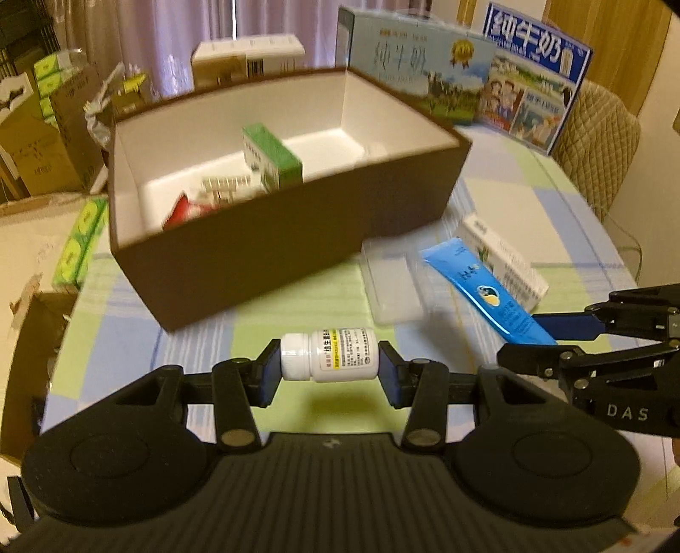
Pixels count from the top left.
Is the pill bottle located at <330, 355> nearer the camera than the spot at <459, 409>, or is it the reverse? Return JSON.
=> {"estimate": "pill bottle located at <330, 355>"}
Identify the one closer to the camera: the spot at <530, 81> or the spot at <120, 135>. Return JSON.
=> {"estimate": "spot at <120, 135>"}
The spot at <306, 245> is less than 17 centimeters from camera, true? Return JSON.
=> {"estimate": false}
